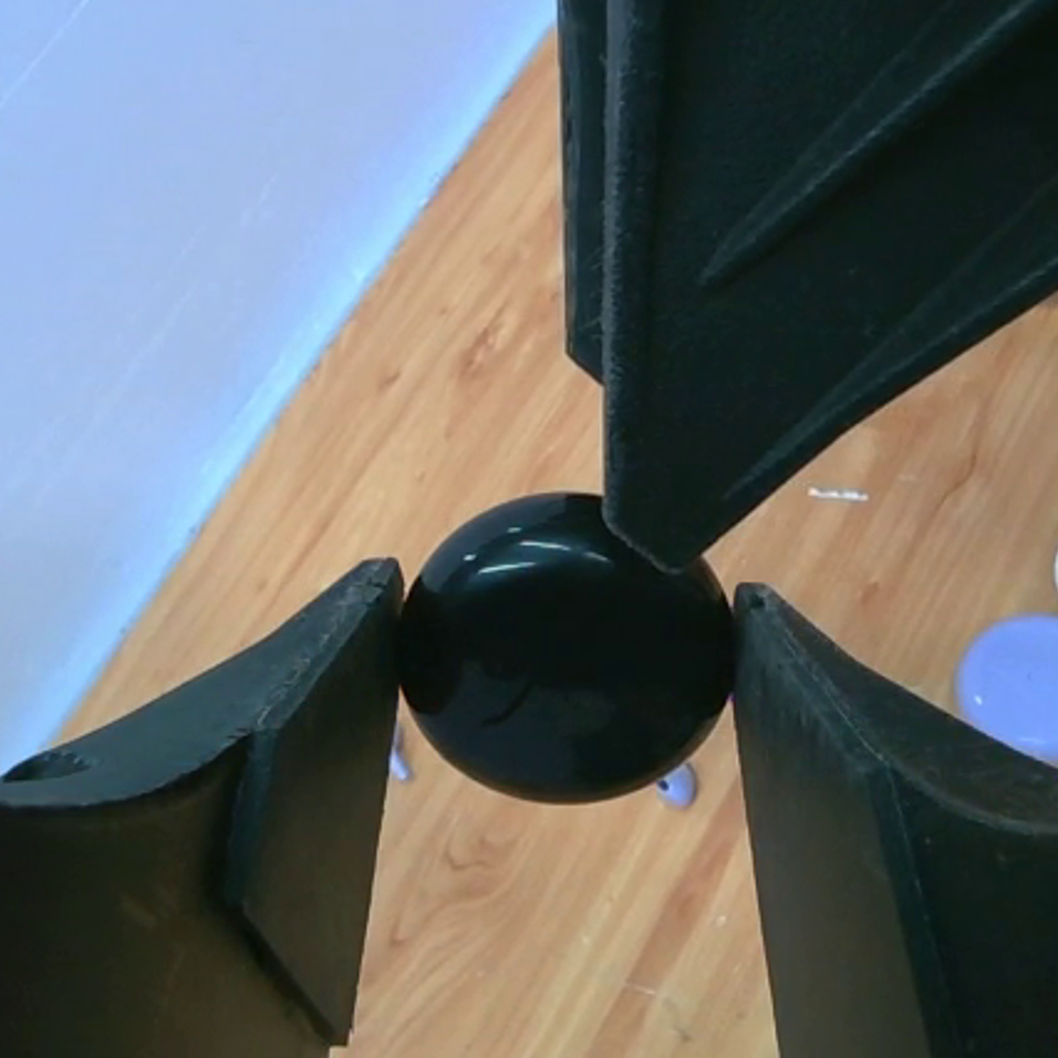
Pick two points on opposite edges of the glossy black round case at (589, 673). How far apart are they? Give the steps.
Physical size ≈ 4.6 cm
Edge pixels: (423, 566), (700, 744)
Size in pixels = √((700 - 423)² + (744 - 566)²) = 329 px
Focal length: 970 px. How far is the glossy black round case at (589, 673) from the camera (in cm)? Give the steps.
Depth = focal length × physical size / size in pixels = 970 × 4.6 / 329 = 13.6 cm
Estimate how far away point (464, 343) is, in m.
0.599
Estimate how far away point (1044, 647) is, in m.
0.313
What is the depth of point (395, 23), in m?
0.688
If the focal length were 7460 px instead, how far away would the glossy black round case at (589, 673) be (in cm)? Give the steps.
Depth = focal length × physical size / size in pixels = 7460 × 4.6 / 329 = 104.3 cm
